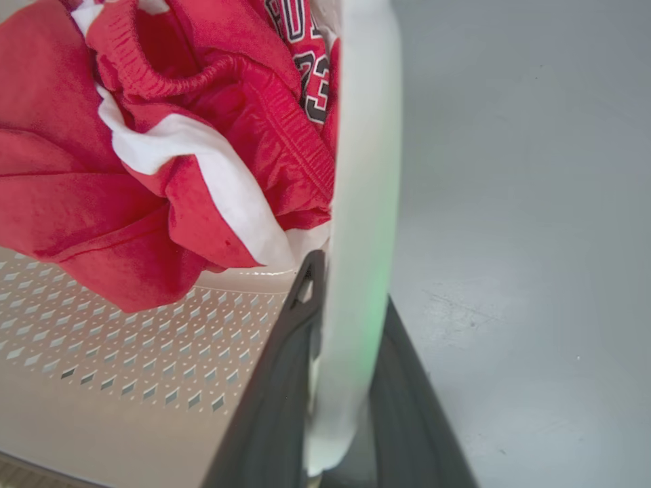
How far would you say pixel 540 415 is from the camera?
1.068 feet

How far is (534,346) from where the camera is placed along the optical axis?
300mm

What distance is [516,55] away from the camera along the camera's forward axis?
22.5cm

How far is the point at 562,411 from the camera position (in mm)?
318

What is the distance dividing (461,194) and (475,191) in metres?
0.011

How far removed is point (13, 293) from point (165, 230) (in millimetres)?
118

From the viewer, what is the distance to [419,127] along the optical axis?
256mm

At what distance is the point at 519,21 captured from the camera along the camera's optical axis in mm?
217

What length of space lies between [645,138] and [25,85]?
0.384m

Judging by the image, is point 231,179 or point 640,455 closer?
point 231,179

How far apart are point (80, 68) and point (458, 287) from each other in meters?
0.305

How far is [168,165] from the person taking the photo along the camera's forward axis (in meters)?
0.165

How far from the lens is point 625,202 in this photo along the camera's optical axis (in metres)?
0.242

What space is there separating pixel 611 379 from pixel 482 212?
20.7 centimetres

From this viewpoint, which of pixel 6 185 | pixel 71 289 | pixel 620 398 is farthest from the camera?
pixel 620 398

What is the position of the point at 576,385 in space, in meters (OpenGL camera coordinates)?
(0.238, -0.134, -0.305)

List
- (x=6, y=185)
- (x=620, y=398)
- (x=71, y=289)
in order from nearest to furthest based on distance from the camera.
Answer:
(x=6, y=185) < (x=71, y=289) < (x=620, y=398)

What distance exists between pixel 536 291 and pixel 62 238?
0.336 meters

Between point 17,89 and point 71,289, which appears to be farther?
point 71,289

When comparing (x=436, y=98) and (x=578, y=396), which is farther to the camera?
(x=578, y=396)

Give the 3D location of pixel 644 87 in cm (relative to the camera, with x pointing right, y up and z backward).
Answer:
(21.9, 10.8, -21.4)

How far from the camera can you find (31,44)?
159 millimetres

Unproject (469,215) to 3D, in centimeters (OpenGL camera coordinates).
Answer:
(11.8, 2.4, -27.2)
